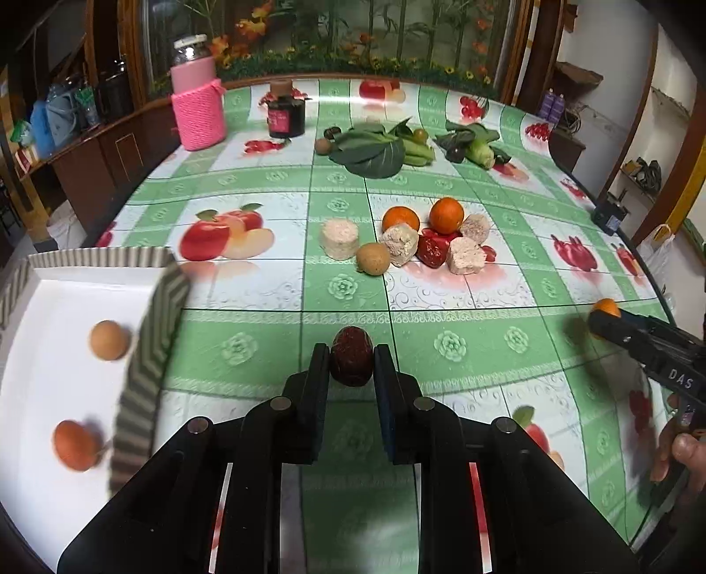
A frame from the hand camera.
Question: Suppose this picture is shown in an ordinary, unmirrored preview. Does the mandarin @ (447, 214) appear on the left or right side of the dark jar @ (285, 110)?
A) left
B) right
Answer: B

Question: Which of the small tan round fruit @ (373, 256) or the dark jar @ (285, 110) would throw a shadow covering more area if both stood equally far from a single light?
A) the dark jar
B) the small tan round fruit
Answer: A

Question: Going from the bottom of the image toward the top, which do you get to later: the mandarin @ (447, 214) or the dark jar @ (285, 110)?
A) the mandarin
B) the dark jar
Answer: B

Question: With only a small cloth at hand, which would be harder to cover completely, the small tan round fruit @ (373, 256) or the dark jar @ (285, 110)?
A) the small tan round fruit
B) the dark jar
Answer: B

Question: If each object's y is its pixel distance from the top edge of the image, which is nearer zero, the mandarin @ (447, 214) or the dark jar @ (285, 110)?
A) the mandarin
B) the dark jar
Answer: B

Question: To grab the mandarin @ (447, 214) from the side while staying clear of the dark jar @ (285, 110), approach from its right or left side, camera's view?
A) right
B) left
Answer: A

